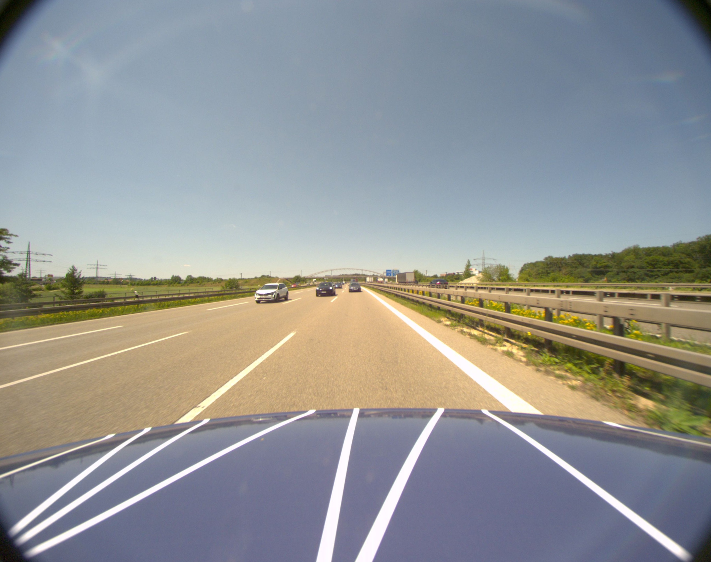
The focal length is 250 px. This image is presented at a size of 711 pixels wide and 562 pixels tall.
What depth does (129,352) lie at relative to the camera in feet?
21.4

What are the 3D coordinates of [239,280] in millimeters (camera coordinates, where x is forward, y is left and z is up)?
(70249, 33187, 1071)

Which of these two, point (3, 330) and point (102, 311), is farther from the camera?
point (102, 311)

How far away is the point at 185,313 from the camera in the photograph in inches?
605

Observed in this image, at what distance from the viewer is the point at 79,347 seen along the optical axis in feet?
23.9

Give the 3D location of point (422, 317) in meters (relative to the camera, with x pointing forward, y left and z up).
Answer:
(11.01, -2.87, -1.49)

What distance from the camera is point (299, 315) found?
12.8 metres

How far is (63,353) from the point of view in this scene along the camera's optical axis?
263 inches

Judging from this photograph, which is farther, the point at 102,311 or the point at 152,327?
the point at 102,311

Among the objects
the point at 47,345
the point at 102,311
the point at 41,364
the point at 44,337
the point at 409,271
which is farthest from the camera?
the point at 409,271

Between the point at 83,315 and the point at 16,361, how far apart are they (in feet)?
30.8

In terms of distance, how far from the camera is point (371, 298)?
22148mm

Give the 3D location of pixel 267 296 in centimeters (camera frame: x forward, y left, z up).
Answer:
(2032, 724, -106)

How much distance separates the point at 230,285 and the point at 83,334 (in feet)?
205

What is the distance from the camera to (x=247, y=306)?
19182mm

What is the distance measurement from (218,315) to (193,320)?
1547mm

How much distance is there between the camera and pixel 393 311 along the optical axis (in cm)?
1377

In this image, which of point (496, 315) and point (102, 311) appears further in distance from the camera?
point (102, 311)

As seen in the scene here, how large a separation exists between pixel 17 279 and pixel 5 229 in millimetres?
5262

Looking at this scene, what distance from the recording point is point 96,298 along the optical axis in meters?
29.7

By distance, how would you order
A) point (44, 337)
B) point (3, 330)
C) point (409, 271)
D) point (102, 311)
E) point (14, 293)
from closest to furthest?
point (44, 337)
point (3, 330)
point (102, 311)
point (14, 293)
point (409, 271)

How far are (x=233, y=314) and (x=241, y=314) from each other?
49cm

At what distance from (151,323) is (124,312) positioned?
561 centimetres
